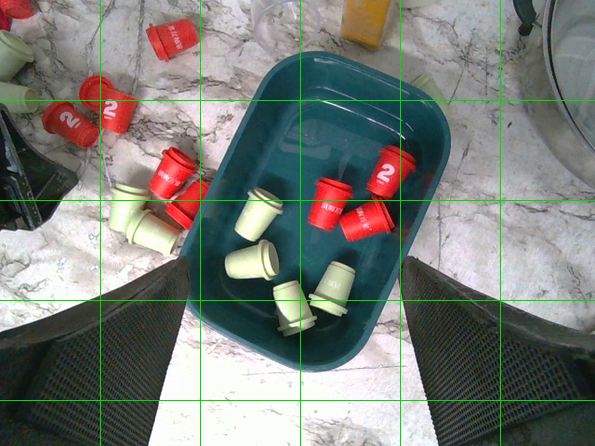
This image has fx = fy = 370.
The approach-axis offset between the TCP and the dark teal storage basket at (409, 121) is 202 millimetres.
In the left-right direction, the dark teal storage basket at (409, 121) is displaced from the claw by 105 millimetres right.
